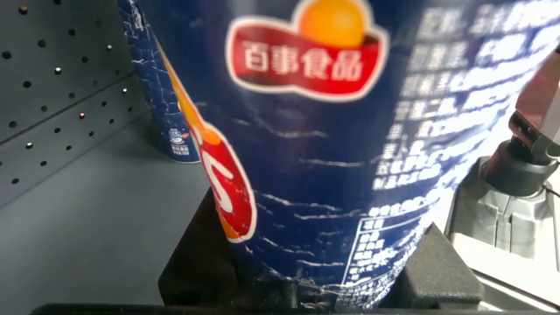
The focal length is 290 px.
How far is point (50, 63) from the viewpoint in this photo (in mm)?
221

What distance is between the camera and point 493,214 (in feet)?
1.268

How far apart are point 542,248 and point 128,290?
1.548 feet

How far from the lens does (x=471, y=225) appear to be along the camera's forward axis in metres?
0.374

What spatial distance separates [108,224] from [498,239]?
44.3cm

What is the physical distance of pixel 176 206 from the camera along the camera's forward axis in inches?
9.92

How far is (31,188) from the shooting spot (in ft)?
0.798

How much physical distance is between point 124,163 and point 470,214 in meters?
0.428

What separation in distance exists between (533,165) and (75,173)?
53.2cm

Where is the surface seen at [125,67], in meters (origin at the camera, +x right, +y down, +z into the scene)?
(-0.153, -0.093, 0.282)

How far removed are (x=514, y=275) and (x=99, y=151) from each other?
18.81 inches

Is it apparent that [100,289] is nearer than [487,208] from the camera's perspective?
Yes

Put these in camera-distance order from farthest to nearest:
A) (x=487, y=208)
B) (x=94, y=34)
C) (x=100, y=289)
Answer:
(x=487, y=208)
(x=94, y=34)
(x=100, y=289)

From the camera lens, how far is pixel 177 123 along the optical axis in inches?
9.87

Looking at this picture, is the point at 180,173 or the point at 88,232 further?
the point at 180,173

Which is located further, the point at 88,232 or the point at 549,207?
the point at 549,207

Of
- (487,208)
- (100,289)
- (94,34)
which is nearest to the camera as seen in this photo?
(100,289)

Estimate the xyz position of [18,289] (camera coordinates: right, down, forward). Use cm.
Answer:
(-17.3, 8.5, 18.8)

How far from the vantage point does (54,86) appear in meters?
0.231

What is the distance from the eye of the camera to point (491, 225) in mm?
376

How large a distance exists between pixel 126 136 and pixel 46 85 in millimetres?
81

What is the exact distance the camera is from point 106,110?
28.0cm

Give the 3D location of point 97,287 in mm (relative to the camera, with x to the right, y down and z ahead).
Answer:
(-127, 88, 197)
